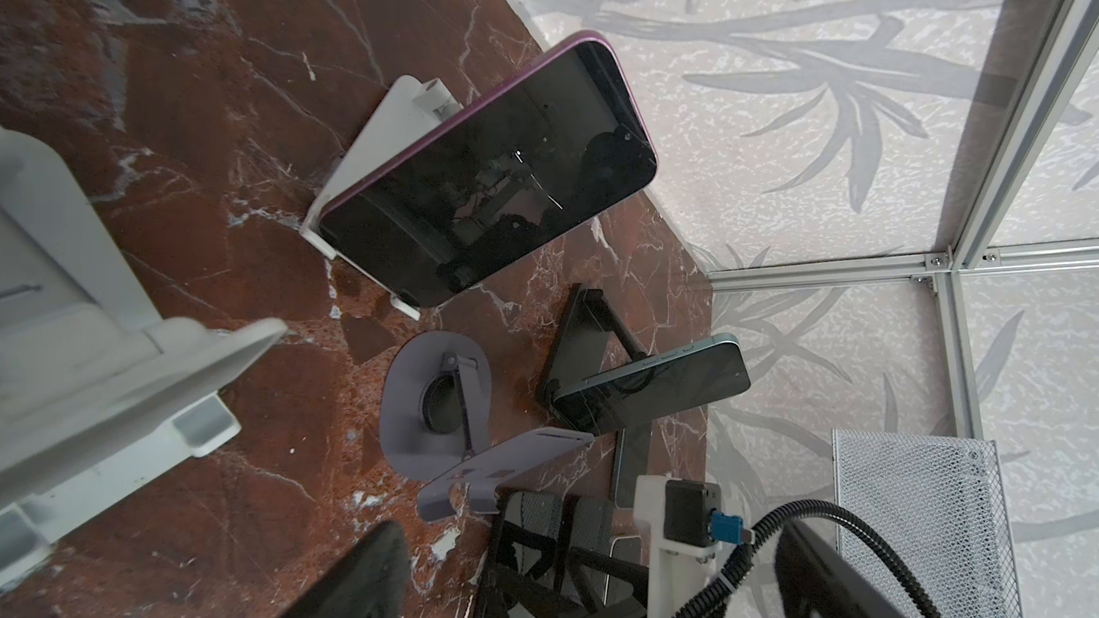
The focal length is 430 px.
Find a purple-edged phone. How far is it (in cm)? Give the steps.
Pixel: (545, 153)
Opposite edges: (370, 274), (630, 95)
Size in pixels = sqrt((630 - 370)**2 + (274 - 95)**2) = 316 px
Physical size ~ 14.4 cm
Distance from the camera = focal length * physical size / size in pixels = 430 * 14.4 / 316 = 19.6 cm
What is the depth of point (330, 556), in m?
0.208
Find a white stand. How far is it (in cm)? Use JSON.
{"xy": [417, 105], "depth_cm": 25.1}
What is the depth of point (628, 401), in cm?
34.0
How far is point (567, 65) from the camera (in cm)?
16.1
